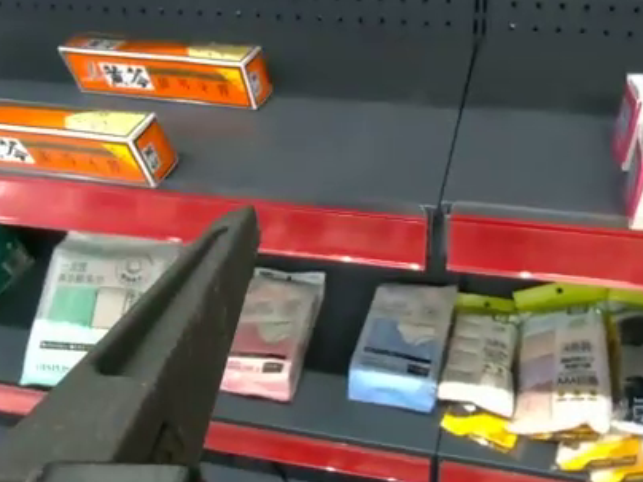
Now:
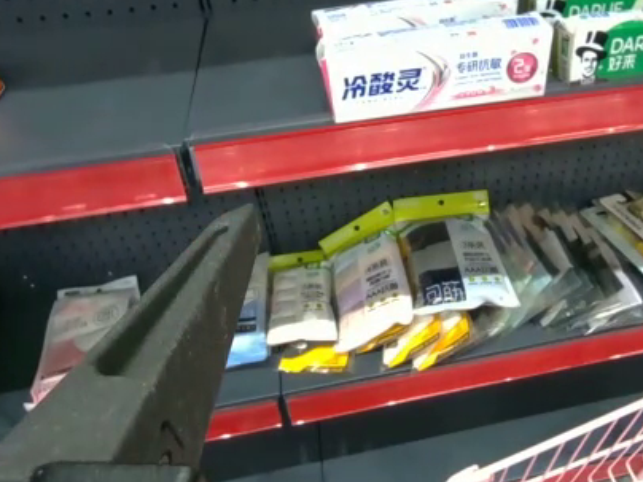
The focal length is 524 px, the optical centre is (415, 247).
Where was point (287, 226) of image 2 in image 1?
hidden
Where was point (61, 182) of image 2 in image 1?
[304, 218]
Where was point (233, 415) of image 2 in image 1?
[382, 459]
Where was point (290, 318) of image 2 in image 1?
[467, 375]
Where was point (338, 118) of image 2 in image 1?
[636, 224]
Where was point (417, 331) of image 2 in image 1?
[607, 442]
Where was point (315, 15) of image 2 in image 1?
[633, 80]
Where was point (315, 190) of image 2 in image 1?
hidden
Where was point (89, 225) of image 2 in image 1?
hidden
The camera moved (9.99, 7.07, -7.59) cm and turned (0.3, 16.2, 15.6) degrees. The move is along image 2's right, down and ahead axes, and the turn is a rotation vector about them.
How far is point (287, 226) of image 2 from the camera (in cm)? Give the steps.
Same point in image 1: hidden, so can't triangulate
Depth by eye ≈ 87.0 cm
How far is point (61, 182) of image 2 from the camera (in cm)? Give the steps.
Same point in image 1: (304, 218)
Lens distortion: small
Without the rotation = (304, 218) rotated by (-0.3, -16.2, -15.6) degrees = (133, 274)
Shift in y = 274 - 182 = 92 px
Pixels from centre = 274 - 247 = 27 px
Depth = (focal length × move down - pixels from centre × move ahead) / shift = (524 × 7.07 - 27 × (-7.59)) / 92 = (3704.68 - (-204.93)) / 92 = 3909.61 / 92 = 42.5 cm
